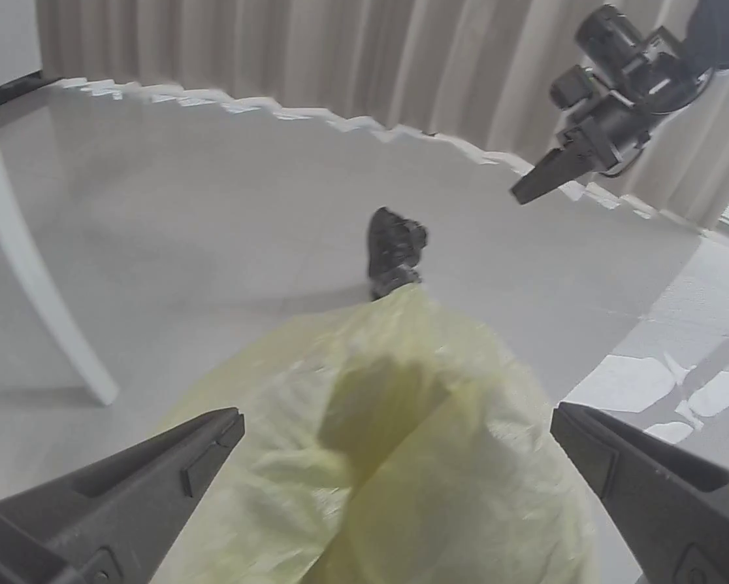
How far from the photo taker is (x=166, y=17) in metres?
1.027

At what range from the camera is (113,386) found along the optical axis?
41.8cm

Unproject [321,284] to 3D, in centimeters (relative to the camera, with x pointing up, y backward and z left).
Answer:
(1.2, -62.9, 7.9)

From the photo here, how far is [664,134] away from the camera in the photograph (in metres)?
0.957

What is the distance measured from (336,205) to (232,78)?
855 mm

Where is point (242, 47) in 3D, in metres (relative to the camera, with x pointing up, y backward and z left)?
(0.920, -1.079, 0.491)

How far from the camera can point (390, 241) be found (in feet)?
1.665

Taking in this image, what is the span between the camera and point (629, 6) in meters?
0.661

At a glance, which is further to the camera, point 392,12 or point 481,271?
point 392,12

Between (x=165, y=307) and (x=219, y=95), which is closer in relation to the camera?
(x=165, y=307)

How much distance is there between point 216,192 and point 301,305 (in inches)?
16.24

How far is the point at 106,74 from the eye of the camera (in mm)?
1214

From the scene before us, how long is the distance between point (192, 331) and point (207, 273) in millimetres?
129

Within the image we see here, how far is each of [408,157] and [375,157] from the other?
0.125m

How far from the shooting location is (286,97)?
1.198 m

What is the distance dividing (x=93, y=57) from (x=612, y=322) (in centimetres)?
225.1

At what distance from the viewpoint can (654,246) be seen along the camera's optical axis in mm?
932

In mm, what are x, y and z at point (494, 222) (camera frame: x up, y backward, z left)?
(184, -883, -356)

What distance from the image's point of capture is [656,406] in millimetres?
514

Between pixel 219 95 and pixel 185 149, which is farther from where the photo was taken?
pixel 219 95

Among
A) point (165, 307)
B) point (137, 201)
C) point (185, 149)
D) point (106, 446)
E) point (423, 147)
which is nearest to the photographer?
point (106, 446)

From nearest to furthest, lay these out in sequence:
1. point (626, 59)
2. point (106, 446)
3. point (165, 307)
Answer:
point (626, 59) < point (106, 446) < point (165, 307)

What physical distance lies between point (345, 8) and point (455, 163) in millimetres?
693
